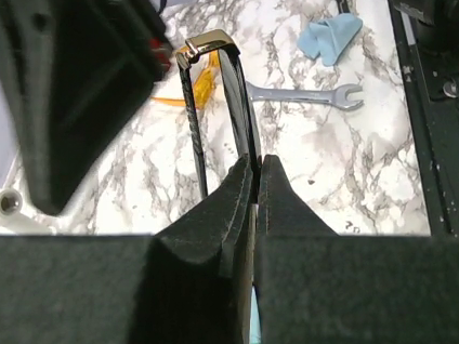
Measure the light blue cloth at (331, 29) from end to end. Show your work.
Real span ~ 9.3 cm
Opposite edges: (312, 57), (343, 13)
Apparent span = sqrt((343 - 312)**2 + (57 - 13)**2) = 54 px
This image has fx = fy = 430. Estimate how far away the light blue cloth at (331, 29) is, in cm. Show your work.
Distance = focal length * real span / apparent span = 430 * 9.3 / 54 = 74.1 cm
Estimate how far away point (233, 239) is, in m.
0.08
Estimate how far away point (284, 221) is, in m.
0.09
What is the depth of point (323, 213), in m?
0.54
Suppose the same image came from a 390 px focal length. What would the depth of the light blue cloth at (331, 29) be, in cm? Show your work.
Distance = focal length * real span / apparent span = 390 * 9.3 / 54 = 67.2 cm
